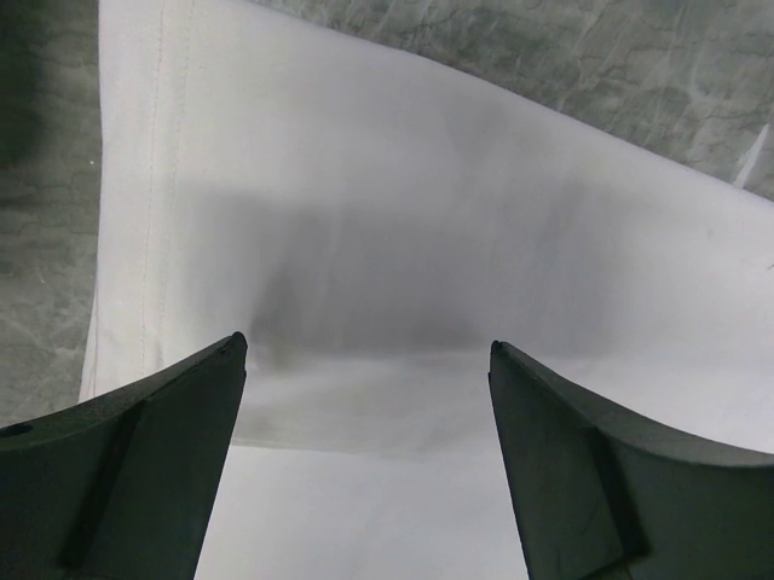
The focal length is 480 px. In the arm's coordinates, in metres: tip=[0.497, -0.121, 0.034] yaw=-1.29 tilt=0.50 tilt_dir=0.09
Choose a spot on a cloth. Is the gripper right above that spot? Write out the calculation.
Cloth: pixel (323, 193)
Spot straight below the gripper: (363, 323)
Gap right in the picture ≈ -0.013 m
Gap up in the picture ≈ 0.045 m
Picture right, in the arm's axes = (cos(yaw), sin(yaw)) = (cos(-1.29), sin(-1.29)) = (0.277, -0.961)
Picture up, in the arm's axes = (-sin(yaw), cos(yaw)) = (0.961, 0.277)
Move = gap right × picture right + gap up × picture up = -0.013 × (0.277, -0.961) + 0.045 × (0.961, 0.277) = (0.040, 0.025) m
Goal = tip + move = (0.497, -0.121) + (0.040, 0.025) = (0.537, -0.096) m
Length of the move = √(0.040² + 0.025²) = 0.047 m
Lined up (within 0.02 m)? 0.047 ≥ 0.02, so no
